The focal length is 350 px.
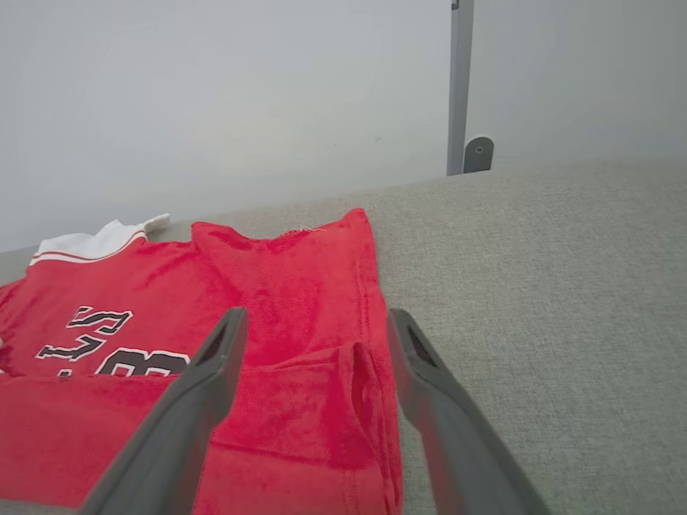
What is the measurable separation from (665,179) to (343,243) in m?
0.298

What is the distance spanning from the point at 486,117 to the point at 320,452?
524mm

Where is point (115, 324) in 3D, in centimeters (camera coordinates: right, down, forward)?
(-19.3, 5.7, 28.2)

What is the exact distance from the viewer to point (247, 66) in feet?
1.506

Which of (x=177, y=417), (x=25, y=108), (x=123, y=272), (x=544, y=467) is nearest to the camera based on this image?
(x=177, y=417)

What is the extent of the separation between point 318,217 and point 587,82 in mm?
452

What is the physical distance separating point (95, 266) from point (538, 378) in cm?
40.5

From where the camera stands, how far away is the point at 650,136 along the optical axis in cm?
56.4

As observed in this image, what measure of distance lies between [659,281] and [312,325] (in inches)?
9.19

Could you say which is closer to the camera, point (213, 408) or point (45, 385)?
point (213, 408)

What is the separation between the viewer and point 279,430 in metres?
0.197

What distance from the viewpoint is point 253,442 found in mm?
194

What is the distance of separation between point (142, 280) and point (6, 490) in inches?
7.01

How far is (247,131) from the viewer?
0.526 m

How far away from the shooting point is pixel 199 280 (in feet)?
0.988

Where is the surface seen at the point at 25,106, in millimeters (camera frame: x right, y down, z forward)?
(-479, -230, 476)

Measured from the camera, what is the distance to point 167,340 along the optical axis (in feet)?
0.847

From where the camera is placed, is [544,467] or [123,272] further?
[123,272]

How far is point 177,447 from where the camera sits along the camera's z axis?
60 millimetres

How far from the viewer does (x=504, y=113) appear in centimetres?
53.8

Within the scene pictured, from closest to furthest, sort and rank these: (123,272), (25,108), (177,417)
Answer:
(177,417), (123,272), (25,108)

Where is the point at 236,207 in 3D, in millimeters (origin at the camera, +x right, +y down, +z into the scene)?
(-193, -90, 623)

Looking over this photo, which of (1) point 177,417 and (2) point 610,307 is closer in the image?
(1) point 177,417
